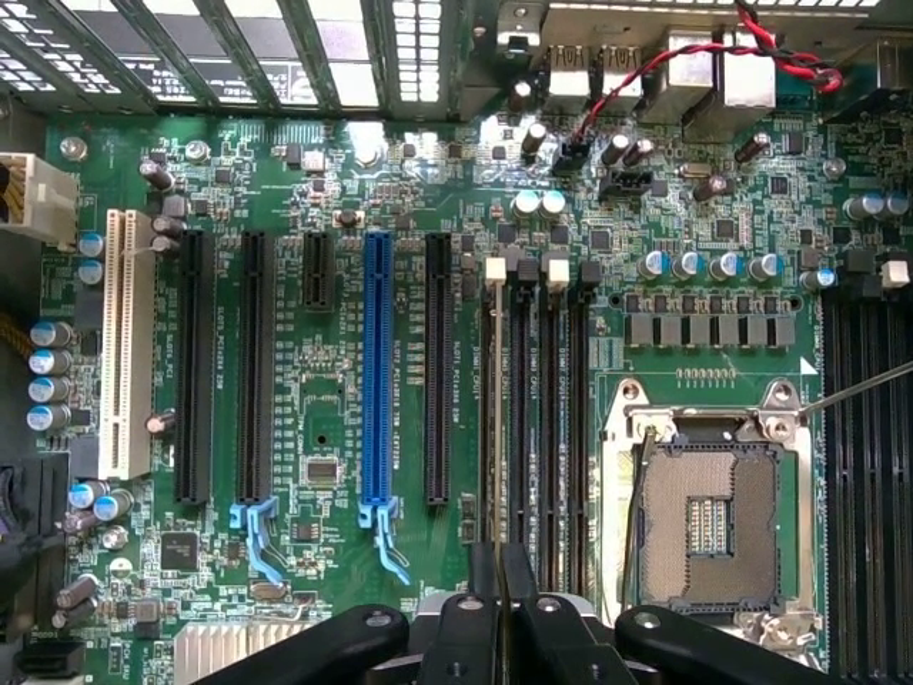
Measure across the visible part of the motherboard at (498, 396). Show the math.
True size ≈ 26.9 cm
Endpoints: (44, 401), (820, 393)
Size in the image = √((820 - 44)² + (401 - 393)²) = 776 px
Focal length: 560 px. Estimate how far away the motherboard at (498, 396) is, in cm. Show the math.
Depth = focal length × true size / size in the image = 560 × 26.9 / 776 = 19.4 cm
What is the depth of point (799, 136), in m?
0.21
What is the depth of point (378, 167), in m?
0.20
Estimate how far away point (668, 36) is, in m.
0.18
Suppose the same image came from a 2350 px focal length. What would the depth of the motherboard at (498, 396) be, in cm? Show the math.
Depth = focal length × true size / size in the image = 2350 × 26.9 / 776 = 81.5 cm
